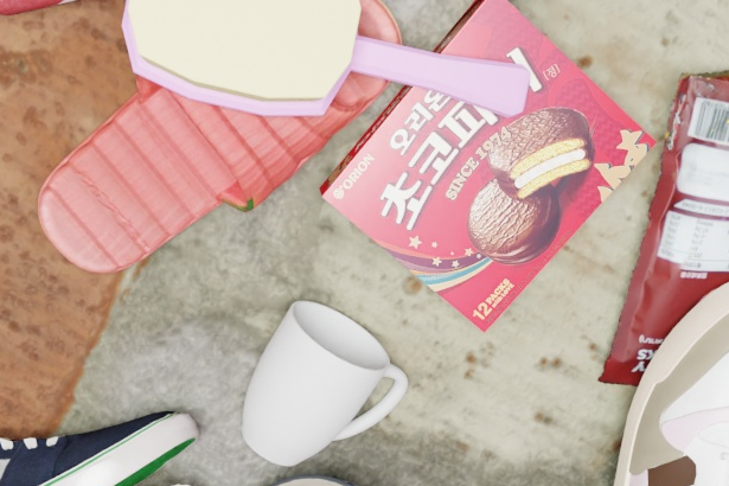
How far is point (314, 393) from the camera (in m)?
0.662
